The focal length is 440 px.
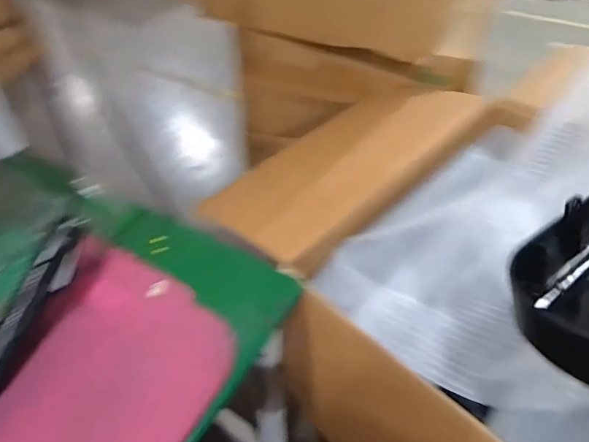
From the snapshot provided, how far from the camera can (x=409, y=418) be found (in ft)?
1.671

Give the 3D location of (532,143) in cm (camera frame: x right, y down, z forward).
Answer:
(34.0, -11.0, 64.3)

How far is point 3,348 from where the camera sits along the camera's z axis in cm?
45.5

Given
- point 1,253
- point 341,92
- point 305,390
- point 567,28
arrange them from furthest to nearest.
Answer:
point 567,28 → point 341,92 → point 305,390 → point 1,253

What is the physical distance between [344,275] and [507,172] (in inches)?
11.01

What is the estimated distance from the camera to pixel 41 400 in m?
0.444

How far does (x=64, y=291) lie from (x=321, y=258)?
336 millimetres

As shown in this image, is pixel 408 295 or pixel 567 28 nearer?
pixel 408 295

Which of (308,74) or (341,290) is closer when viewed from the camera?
(341,290)

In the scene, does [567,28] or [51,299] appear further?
[567,28]

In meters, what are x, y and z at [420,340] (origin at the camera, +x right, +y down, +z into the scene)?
(0.160, 0.152, 0.571)

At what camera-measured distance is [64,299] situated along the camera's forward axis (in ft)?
1.630

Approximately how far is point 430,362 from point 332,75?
663 mm

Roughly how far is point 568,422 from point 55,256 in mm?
575

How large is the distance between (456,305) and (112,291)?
431 mm

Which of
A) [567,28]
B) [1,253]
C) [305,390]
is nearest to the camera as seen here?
[1,253]

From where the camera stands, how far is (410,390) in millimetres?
501

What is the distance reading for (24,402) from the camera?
0.443 m

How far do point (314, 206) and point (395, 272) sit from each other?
15.9cm

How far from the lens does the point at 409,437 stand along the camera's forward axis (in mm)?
515

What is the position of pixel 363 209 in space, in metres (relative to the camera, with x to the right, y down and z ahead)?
(0.105, -0.018, 0.685)

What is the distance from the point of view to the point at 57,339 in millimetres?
482

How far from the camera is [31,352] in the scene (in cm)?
47.3
